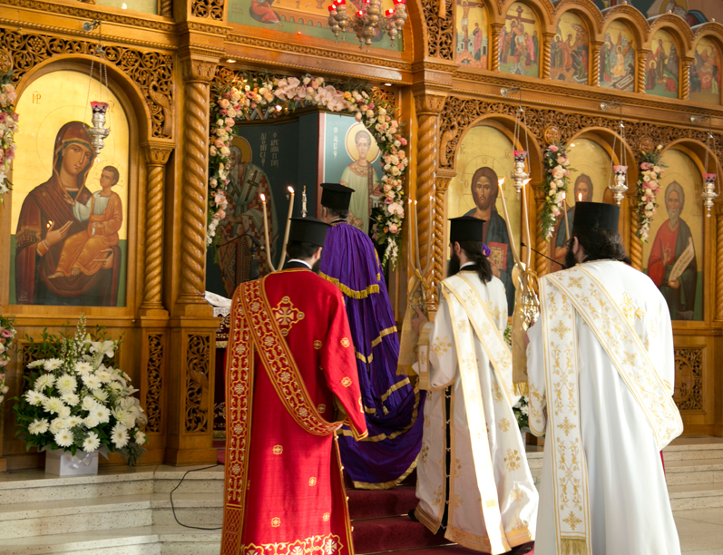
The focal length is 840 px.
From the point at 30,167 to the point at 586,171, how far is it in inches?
251

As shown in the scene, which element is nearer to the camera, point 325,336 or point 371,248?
point 325,336

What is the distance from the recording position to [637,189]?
10373 mm

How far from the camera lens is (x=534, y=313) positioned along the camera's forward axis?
15.6ft

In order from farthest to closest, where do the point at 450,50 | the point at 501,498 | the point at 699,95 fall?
the point at 699,95 → the point at 450,50 → the point at 501,498

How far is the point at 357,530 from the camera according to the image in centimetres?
629

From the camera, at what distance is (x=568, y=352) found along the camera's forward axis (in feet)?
15.0

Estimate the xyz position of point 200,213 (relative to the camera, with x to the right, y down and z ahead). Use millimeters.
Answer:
(-1479, -589, 7759)

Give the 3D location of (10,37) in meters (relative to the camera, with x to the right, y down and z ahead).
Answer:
(-2.97, -2.03, 7.11)

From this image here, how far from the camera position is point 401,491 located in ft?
22.9

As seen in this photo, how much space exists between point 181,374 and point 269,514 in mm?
2971

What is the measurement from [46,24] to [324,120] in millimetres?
3849

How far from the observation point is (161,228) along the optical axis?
7771mm

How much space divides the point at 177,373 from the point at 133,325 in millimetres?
606

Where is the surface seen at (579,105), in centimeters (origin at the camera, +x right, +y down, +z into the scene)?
(260, -205, 1005)

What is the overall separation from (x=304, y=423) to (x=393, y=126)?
4862 millimetres

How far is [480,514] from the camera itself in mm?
6074

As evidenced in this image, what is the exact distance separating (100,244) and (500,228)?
14.9 ft

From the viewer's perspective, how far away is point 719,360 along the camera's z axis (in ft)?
35.0

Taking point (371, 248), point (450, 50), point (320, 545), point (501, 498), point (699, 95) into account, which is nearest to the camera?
point (320, 545)

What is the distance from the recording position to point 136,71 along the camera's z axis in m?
7.69

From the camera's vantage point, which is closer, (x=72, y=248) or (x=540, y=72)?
(x=72, y=248)

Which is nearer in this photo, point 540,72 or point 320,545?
point 320,545
